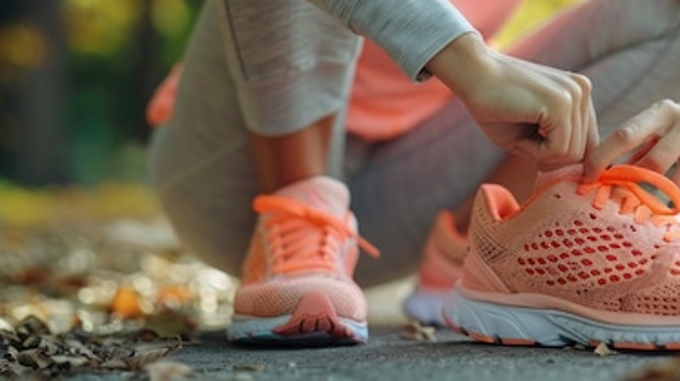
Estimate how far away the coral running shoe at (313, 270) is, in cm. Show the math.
Edges: (304, 179), (304, 344)
True span across the view ≈ 26.6 cm
Span in the image = 344 − 179 = 165 px
Focal length ≈ 1390 px
Distance from the camera = focal length × true span ÷ span in the image = 1390 × 26.6 ÷ 165 = 224.1 cm
